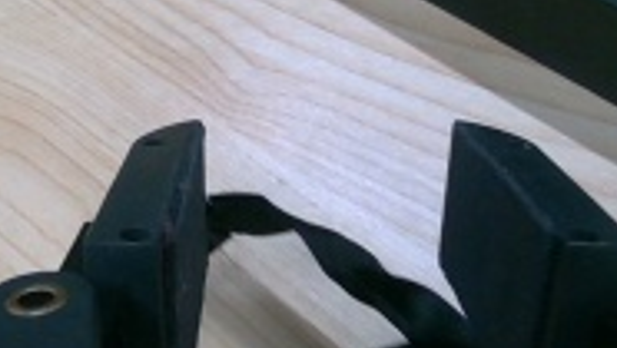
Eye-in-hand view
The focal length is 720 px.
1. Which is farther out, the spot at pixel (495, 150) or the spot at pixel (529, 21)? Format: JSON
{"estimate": "spot at pixel (529, 21)"}
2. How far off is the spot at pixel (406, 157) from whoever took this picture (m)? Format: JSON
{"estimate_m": 0.171}
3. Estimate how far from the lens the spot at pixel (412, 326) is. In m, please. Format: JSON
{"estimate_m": 0.148}
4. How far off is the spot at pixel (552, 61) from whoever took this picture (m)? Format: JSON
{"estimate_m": 0.176}
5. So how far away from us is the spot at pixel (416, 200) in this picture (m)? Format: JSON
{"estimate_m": 0.165}
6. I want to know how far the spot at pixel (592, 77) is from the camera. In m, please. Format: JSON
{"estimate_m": 0.171}
